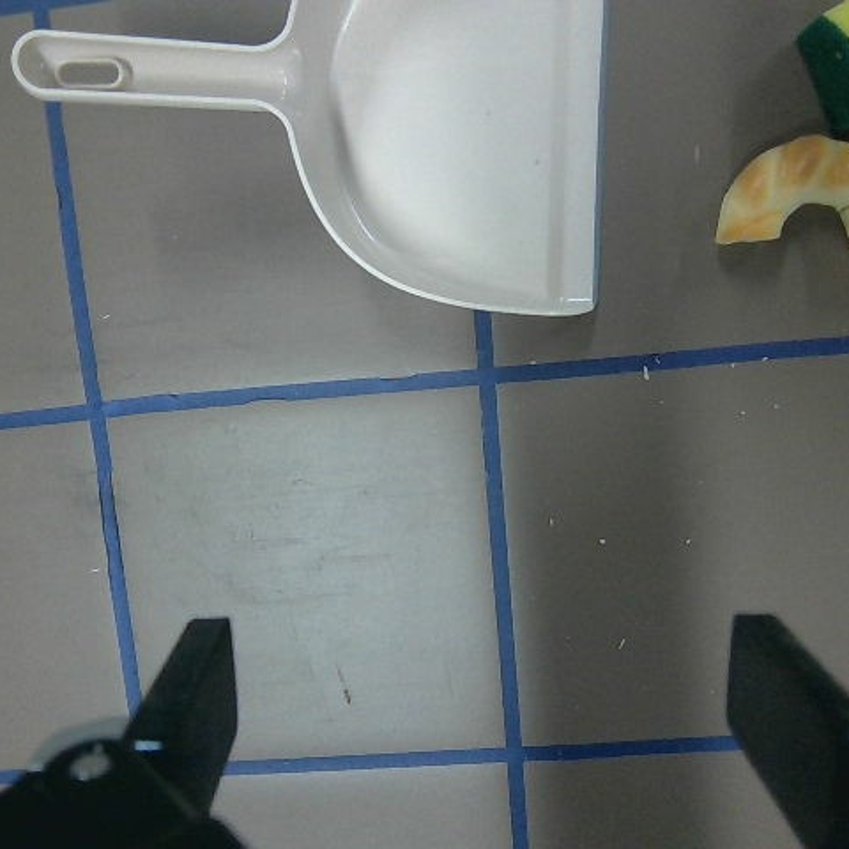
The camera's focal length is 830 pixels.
After a left-right flip of the image, is the croissant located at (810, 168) to the right or left of the dustpan?
left
If the dustpan got shoved toward the croissant, would it move to the right from the camera's view?
yes
